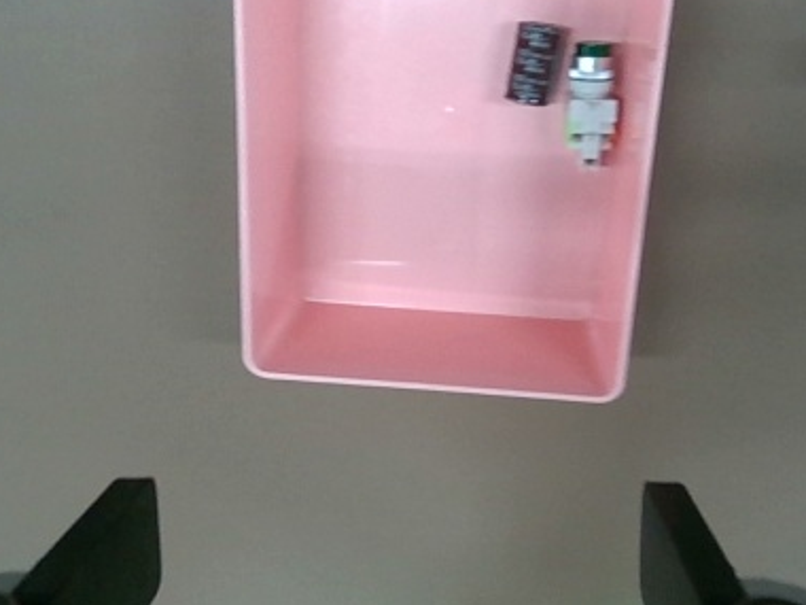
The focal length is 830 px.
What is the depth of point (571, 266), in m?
0.604
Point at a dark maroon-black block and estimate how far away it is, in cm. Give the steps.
Position in the image: (535, 62)
Edge pixels: (529, 104), (544, 24)
Apparent size = √((544 − 529)² + (104 − 24)²) = 81 px
Real size ≈ 5.3 cm
Depth = focal length × real size ÷ apparent size = 830 × 5.3 ÷ 81 = 54.3 cm
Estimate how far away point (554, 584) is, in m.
0.684
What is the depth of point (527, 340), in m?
0.586
